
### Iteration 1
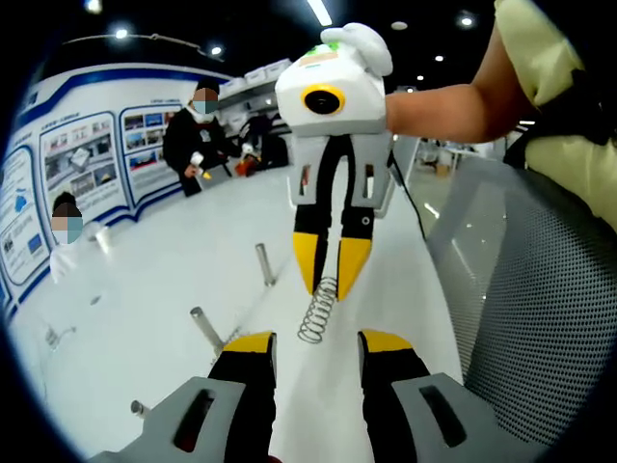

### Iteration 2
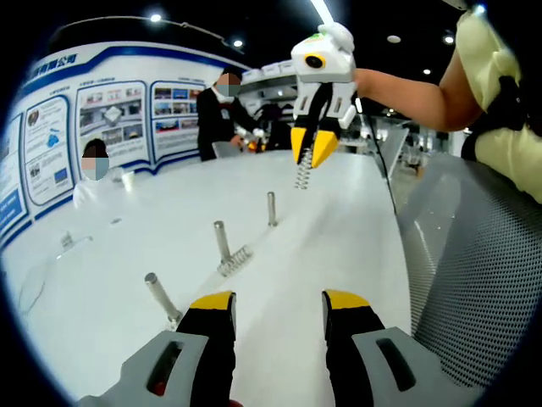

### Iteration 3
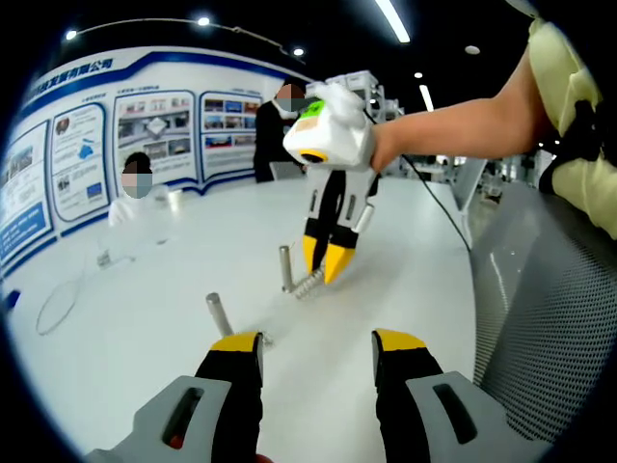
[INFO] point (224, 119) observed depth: 199.5 centimetres
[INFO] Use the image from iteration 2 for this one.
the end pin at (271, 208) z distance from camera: 28.7 centimetres
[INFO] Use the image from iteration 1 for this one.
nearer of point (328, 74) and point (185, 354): point (328, 74)
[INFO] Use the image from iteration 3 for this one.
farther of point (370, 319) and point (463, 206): point (463, 206)
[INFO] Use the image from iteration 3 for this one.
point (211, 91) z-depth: 171.1 centimetres
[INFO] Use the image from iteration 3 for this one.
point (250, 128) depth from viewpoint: 235.5 centimetres
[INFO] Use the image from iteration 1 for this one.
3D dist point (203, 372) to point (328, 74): 25.4 centimetres
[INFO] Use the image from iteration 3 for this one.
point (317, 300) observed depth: 22.5 centimetres
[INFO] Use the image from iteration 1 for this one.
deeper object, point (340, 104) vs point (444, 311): point (444, 311)
